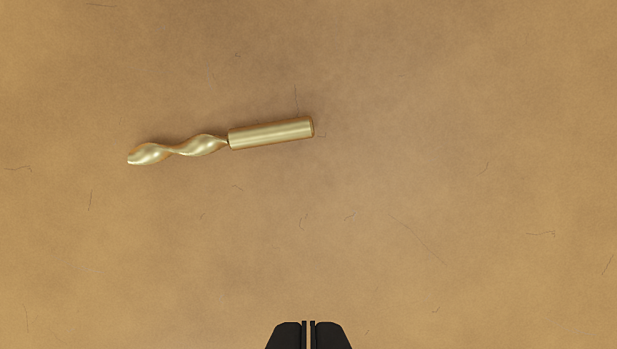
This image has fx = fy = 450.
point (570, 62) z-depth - 0.160 metres
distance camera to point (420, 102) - 0.167 metres
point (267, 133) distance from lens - 0.164 metres
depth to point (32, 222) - 0.189 metres
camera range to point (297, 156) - 0.175 metres
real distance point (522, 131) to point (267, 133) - 0.095 metres
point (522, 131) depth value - 0.168 metres
